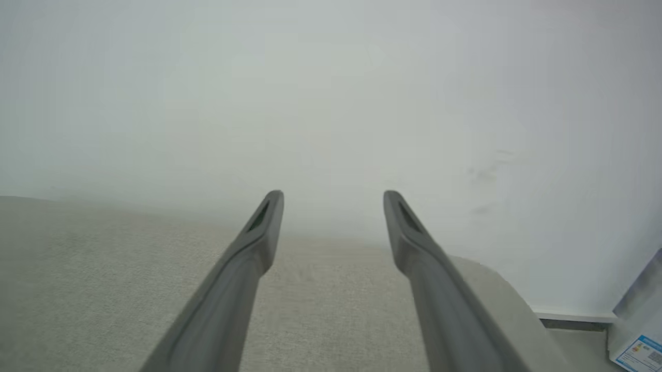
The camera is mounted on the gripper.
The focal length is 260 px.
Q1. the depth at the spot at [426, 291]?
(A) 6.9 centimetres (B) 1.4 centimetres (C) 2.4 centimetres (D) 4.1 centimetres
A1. A

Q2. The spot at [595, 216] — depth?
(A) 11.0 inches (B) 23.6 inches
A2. B

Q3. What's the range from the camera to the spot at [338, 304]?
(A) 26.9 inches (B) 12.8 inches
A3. B

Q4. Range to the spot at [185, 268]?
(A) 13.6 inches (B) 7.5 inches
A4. A

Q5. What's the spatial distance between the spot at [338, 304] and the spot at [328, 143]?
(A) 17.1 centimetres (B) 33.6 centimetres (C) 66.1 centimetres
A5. B

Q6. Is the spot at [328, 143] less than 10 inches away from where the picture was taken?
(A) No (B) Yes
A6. A

